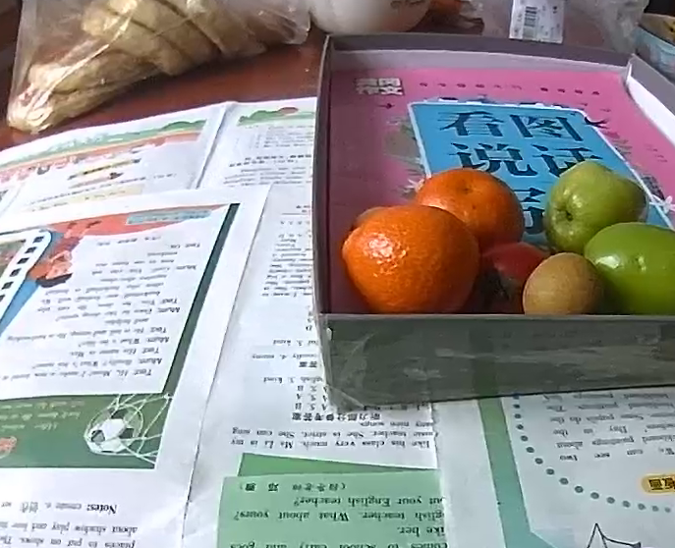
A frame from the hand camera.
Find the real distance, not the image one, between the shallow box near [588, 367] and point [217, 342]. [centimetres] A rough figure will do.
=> 13 centimetres
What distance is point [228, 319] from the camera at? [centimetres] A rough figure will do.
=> 24 centimetres
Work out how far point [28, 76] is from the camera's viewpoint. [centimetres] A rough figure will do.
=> 43 centimetres
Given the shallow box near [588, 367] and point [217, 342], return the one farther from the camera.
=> point [217, 342]
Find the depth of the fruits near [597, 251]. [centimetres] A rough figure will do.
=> 19 centimetres
